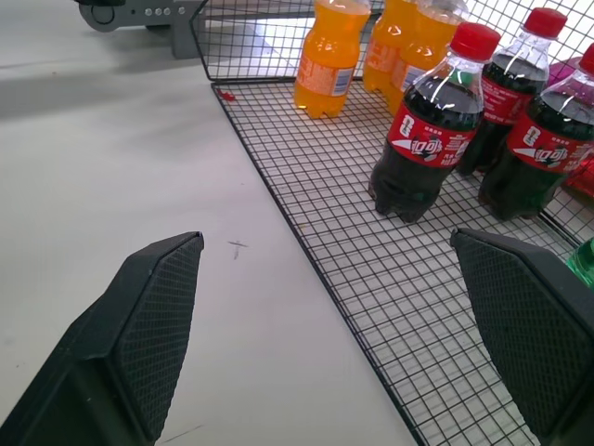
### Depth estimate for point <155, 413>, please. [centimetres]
6.8 centimetres

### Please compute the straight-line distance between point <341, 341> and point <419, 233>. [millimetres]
138 millimetres

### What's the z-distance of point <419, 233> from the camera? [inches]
12.8 inches

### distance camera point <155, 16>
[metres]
0.411 metres

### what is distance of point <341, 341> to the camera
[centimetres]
23.5 centimetres

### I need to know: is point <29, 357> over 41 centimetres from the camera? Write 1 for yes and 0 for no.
0

